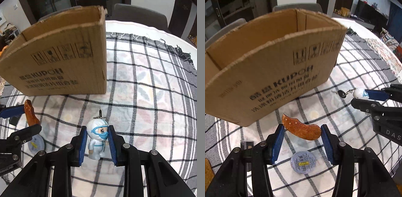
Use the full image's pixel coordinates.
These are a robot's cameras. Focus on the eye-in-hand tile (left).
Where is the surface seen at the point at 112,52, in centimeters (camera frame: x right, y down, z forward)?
(4.2, -14.3, 26.1)

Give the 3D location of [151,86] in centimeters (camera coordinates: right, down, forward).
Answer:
(12.9, -3.1, 20.3)

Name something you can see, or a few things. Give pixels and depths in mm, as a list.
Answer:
- white suit (97, 139): 99 mm
- pale ground (148, 91): 199 mm

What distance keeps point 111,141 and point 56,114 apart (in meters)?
0.154

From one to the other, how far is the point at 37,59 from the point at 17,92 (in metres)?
0.252

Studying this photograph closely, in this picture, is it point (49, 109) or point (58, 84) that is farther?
point (49, 109)

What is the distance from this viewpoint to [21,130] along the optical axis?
84 millimetres

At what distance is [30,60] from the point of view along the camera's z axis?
9.8 cm

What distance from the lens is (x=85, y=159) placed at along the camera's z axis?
15.3cm

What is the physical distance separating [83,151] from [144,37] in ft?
1.419

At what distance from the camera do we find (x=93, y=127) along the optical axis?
10.1 cm

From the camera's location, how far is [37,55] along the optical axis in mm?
93

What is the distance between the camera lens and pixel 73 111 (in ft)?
0.639

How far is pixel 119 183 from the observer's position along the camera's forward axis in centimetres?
12.5

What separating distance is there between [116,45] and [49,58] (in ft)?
0.812

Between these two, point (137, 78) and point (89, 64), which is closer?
point (89, 64)

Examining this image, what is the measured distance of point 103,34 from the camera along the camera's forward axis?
0.080 m

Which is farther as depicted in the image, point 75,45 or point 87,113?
point 87,113
